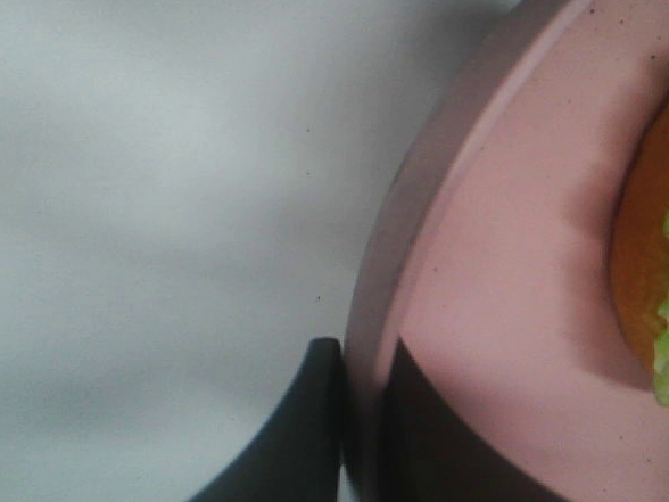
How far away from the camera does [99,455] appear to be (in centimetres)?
22.2

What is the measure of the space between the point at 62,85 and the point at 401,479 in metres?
0.148

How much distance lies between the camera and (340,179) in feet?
0.731

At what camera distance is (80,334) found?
19.8 cm

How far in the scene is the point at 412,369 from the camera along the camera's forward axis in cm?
10.1

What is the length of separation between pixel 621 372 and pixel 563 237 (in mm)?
45

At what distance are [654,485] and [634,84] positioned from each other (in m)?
0.114

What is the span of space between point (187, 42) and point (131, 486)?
173 millimetres

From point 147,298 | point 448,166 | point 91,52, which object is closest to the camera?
point 448,166

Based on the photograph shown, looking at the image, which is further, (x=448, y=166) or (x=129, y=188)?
(x=129, y=188)

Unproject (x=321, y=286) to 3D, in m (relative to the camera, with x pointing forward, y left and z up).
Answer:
(0.240, 0.005, -0.015)

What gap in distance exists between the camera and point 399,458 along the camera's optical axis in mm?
76

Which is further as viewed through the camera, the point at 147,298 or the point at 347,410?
the point at 147,298

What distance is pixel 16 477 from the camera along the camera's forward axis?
0.209 m

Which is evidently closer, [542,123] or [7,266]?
[542,123]

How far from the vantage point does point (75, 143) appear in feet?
0.567

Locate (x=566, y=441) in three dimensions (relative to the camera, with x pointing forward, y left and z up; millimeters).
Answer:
(154, -62, -51)

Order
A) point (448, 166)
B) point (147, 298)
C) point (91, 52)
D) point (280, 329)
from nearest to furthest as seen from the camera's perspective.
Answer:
point (448, 166), point (91, 52), point (147, 298), point (280, 329)

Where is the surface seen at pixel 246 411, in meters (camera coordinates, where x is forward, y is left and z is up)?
(0.248, 0.038, -0.068)

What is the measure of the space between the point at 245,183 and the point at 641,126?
0.412ft

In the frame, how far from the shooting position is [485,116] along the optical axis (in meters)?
0.083

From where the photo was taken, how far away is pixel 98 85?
0.169m

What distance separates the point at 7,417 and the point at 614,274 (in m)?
0.196
